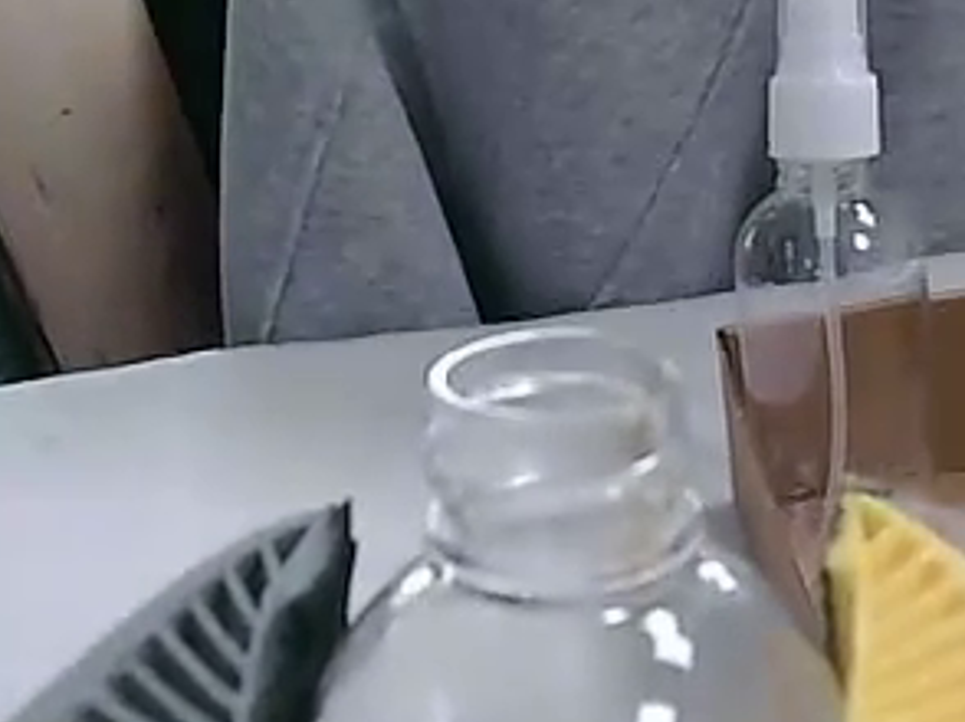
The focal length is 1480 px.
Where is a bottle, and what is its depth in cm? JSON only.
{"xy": [822, 244], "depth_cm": 30.9}
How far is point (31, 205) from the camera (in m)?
1.21
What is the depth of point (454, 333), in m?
0.50
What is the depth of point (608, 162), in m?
0.47
